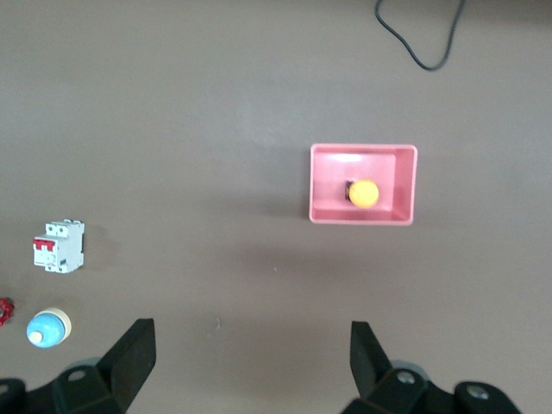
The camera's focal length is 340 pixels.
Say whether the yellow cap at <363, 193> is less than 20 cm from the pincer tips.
no
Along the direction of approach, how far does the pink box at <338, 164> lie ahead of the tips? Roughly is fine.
38 cm
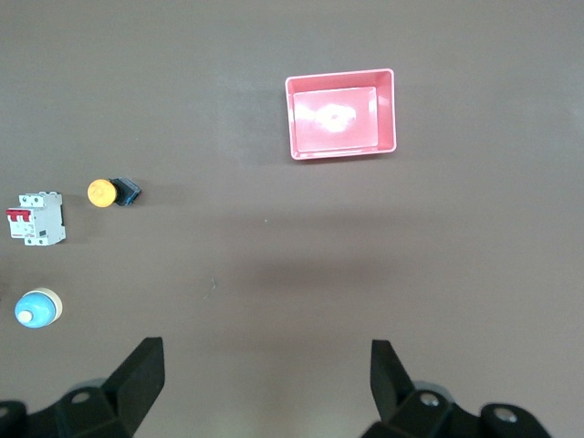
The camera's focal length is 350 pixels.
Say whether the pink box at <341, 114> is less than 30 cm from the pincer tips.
no
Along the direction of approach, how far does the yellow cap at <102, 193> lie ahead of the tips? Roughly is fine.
33 cm
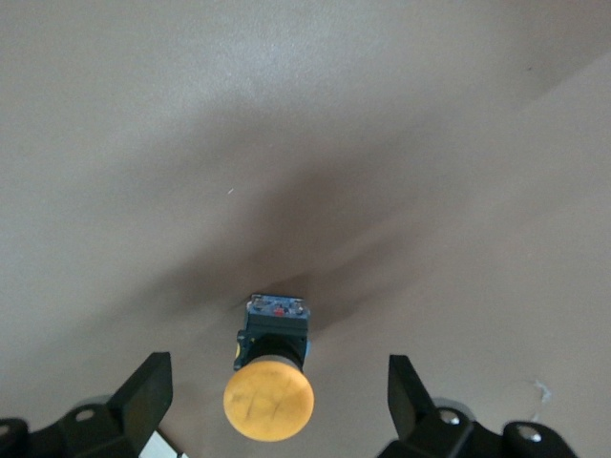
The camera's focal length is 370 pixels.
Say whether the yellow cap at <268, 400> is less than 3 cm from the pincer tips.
yes
